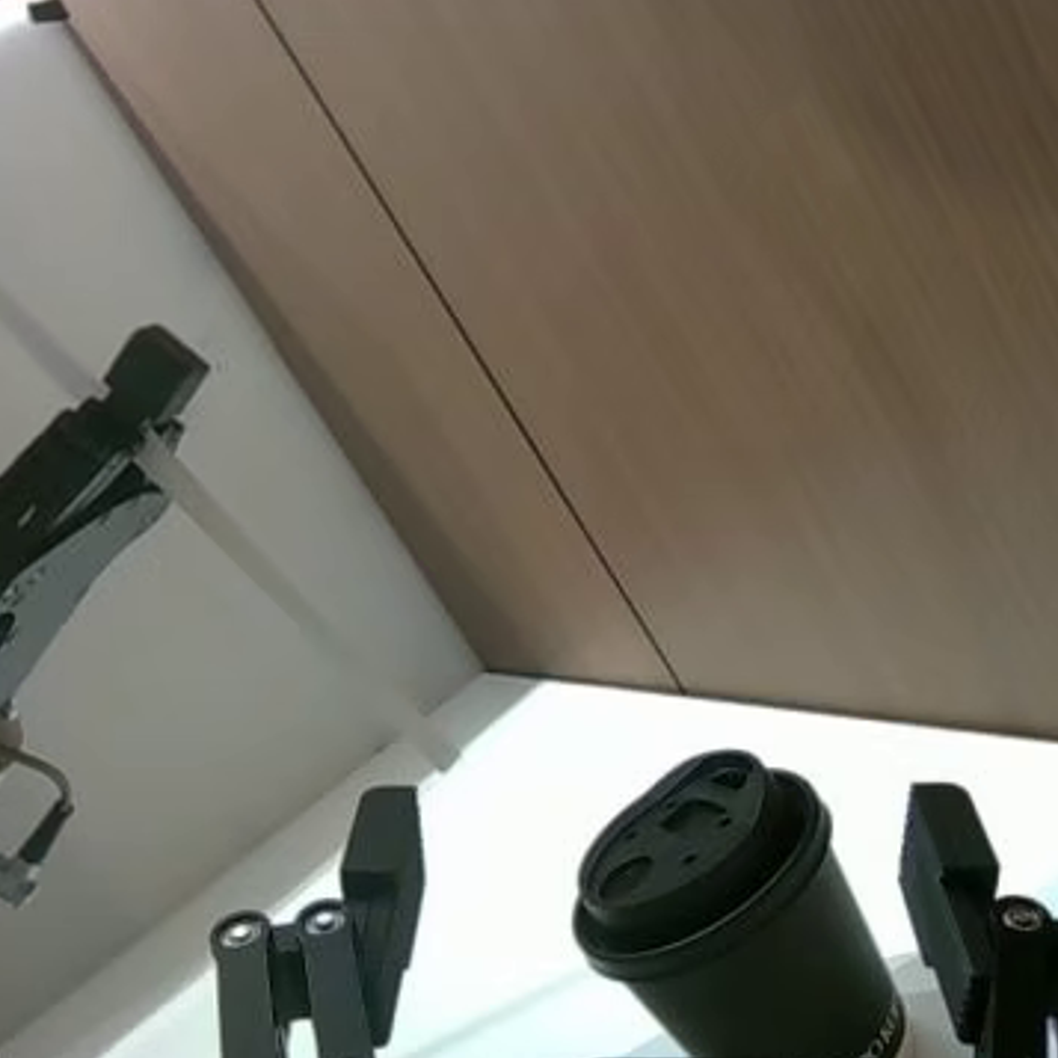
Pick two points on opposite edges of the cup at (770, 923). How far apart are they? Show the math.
Actual span ≈ 7.8 cm
Edges: (618, 982), (853, 892)
Apparent span = √((853 − 618)² + (982 − 892)²) = 252 px
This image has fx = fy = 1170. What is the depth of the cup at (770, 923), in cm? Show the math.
Depth = focal length × actual span ÷ apparent span = 1170 × 7.8 ÷ 252 = 36.2 cm
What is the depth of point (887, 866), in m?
0.490
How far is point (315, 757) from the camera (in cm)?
93.2
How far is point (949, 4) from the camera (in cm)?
33.2
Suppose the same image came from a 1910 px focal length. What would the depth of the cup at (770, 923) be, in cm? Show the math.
Depth = focal length × actual span ÷ apparent span = 1910 × 7.8 ÷ 252 = 59.1 cm
